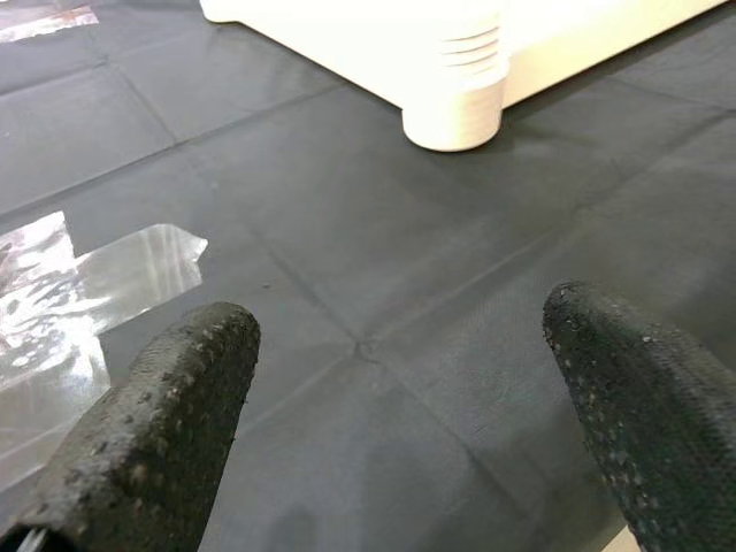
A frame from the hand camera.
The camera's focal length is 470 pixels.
Taking depth into account, the point at (15, 337) and the point at (247, 246) are 10.2 centimeters apart.
Seen from the camera, of the point at (247, 246) and the point at (603, 388) the further one is the point at (247, 246).
Between the point at (13, 123) and the point at (411, 354), the one lying at greater depth is the point at (13, 123).
Of the point at (399, 489) and the point at (15, 337), the one farther from the camera is the point at (15, 337).
Measured from the camera, the point at (386, 119) is 29.3 centimeters away.
